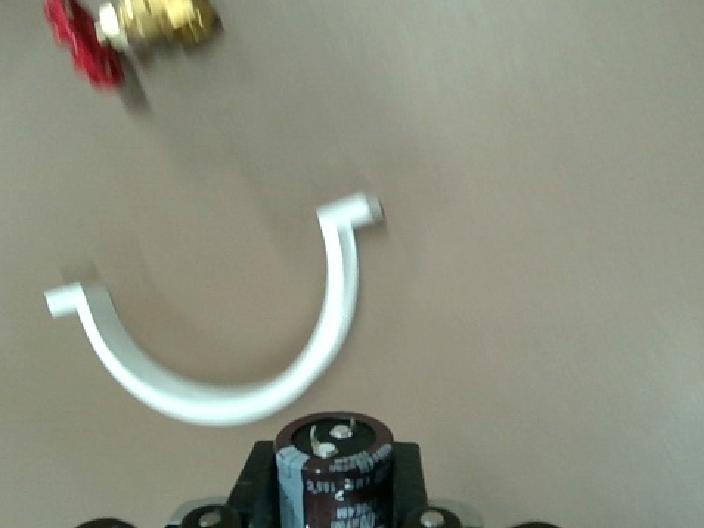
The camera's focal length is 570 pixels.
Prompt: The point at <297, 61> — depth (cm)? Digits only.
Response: 29.9

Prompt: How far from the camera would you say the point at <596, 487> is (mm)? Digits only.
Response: 282

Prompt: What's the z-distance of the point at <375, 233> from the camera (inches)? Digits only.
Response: 11.7

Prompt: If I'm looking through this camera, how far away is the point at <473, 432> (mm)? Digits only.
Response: 296

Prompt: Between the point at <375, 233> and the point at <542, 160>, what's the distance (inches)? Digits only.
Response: 3.5

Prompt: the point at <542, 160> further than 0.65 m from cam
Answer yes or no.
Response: No

